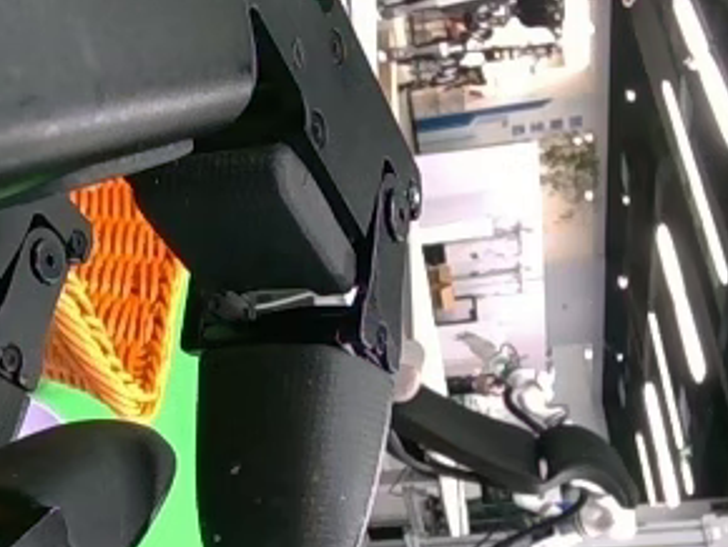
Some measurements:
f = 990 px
1. what depth is the point at 706,114 at
[1] 10.59 m [2] 7.52 m [3] 5.35 m
[3]
2. How far is the point at 513,104 located from the point at 626,159?
[1] 1.76 m [2] 0.80 m
[2]
3. Work out how far the point at 513,104 is from the camera's viewpoint.
[1] 5.02 m [2] 24.18 m [3] 8.48 m [4] 14.32 m
[1]
